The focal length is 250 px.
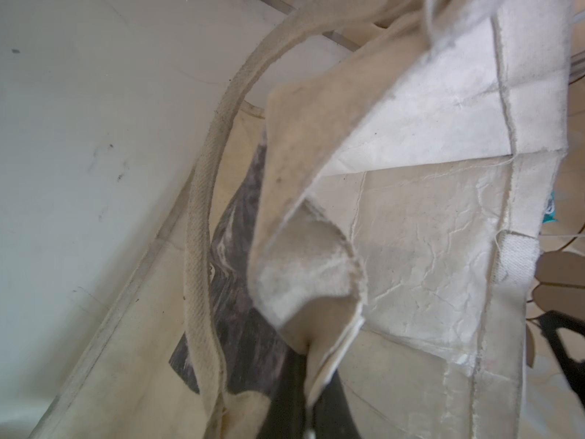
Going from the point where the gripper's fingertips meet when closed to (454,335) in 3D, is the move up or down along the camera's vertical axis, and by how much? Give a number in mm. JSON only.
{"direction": "down", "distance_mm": 46}

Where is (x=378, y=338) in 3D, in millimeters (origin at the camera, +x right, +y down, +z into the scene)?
(87, 112, 242)

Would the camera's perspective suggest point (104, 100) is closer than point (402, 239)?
No

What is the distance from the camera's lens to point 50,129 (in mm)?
248

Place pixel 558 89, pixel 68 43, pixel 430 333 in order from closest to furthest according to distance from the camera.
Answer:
pixel 558 89, pixel 430 333, pixel 68 43

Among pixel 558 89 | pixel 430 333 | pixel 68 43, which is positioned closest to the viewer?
pixel 558 89

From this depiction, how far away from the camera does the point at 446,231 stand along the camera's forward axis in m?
0.220

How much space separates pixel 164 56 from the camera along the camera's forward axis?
310 millimetres

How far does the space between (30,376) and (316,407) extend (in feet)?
0.977

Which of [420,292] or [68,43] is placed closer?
[420,292]

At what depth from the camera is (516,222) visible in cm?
19.4

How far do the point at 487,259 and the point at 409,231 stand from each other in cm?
6.7

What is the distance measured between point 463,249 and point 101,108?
383 mm

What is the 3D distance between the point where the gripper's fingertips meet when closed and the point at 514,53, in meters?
0.183

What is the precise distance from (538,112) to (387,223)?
0.133 m

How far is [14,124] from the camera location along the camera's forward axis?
0.237m

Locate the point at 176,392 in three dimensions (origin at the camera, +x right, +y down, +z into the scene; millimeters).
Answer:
(-113, 159, 247)

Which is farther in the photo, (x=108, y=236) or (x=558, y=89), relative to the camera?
(x=108, y=236)

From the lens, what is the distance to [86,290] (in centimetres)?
25.2

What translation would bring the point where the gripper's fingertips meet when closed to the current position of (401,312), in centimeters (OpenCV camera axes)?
(10.3, 3.4, 14.3)

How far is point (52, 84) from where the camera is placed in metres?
0.253

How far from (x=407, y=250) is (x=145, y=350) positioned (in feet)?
0.897

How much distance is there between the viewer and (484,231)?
8.08 inches

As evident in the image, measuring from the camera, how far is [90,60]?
27.1 cm

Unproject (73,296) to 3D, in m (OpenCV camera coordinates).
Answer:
(-0.210, 0.069, 0.247)

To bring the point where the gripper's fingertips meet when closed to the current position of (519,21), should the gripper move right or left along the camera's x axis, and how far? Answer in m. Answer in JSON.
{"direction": "right", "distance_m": 0.109}

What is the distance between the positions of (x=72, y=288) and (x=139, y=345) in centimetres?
8.1
